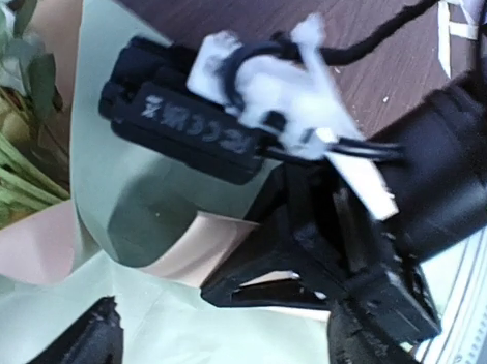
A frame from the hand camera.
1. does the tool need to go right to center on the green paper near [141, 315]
Nope
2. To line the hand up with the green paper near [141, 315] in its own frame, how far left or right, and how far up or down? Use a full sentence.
To center the green paper near [141, 315] on the tool axis, the gripper moves 5.0 centimeters to the left and 8.8 centimeters down.
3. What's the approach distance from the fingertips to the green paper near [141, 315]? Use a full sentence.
Ignoring sideways offset, the green paper near [141, 315] is ahead of the fingertips along the gripper's pointing direction by 6.3 centimeters.
